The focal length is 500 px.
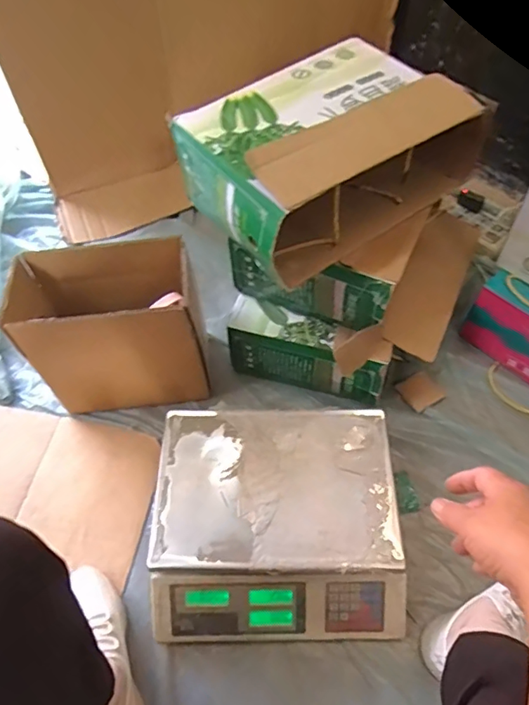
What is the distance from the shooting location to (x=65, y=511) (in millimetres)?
800

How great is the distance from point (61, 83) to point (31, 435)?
0.701 meters

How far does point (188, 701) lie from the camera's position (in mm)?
653

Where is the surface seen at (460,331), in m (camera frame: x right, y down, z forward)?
(0.378, -0.040, 0.971)

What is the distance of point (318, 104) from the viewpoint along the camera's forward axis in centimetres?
70.1

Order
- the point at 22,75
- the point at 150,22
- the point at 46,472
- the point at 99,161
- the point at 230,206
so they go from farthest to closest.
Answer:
the point at 99,161 > the point at 150,22 > the point at 22,75 > the point at 46,472 > the point at 230,206

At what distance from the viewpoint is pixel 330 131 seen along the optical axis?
2.088ft

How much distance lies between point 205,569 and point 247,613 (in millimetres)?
86

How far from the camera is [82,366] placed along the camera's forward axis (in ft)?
2.642

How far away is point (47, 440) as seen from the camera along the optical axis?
2.865 ft

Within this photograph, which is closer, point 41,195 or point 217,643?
point 217,643

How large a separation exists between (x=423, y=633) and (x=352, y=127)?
678mm

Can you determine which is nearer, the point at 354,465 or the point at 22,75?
the point at 354,465

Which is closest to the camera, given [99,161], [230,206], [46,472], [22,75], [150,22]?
[230,206]

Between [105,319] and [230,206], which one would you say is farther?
[105,319]

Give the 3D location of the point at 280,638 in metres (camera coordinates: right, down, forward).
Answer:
(0.021, 0.392, 0.690)

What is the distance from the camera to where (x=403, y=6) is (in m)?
1.111

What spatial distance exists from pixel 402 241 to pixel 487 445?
366mm

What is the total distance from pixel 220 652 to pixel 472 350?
0.674 metres

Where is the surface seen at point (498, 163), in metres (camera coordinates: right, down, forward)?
(0.527, -0.427, 1.136)

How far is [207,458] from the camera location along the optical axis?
73.4 centimetres

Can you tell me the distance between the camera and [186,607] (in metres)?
0.672

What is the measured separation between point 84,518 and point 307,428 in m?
0.380
